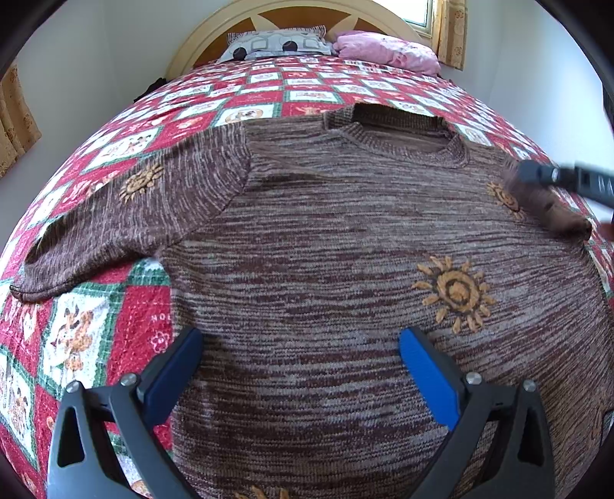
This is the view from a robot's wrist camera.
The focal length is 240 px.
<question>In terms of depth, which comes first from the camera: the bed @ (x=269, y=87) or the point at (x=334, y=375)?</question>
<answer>The point at (x=334, y=375)</answer>
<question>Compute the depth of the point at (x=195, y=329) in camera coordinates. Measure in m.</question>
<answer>0.097 m</answer>
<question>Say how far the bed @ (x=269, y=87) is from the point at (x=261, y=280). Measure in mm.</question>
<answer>454 mm</answer>
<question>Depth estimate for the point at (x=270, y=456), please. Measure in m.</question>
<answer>0.072 m</answer>
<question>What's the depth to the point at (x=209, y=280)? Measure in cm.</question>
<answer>12.5 cm</answer>
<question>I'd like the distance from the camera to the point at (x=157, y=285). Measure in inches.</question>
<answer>5.0 in</answer>
